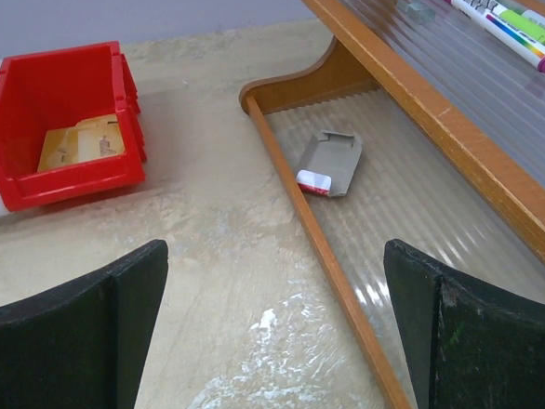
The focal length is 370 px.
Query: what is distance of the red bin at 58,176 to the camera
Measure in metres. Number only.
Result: 0.324
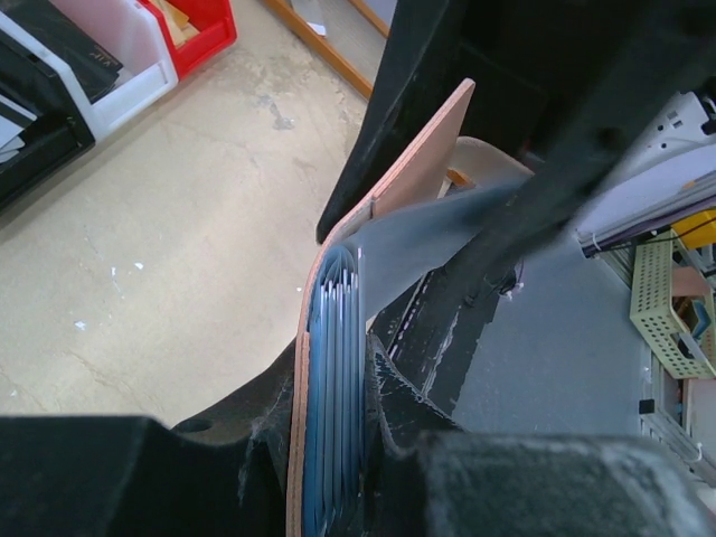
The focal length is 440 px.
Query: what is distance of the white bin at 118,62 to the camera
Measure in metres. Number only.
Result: 0.439
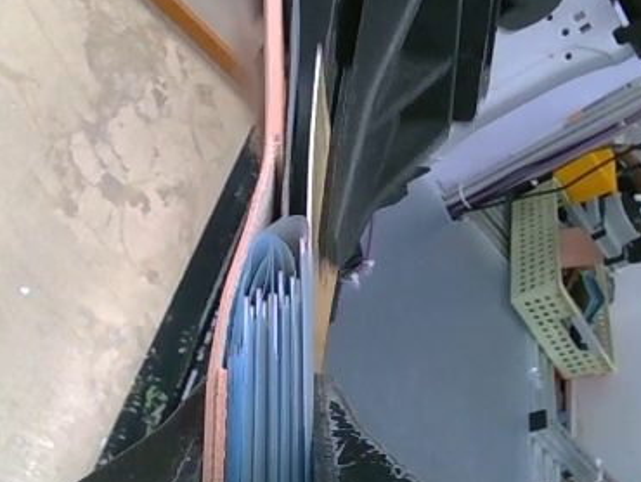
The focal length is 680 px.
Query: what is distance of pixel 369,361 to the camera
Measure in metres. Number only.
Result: 0.695
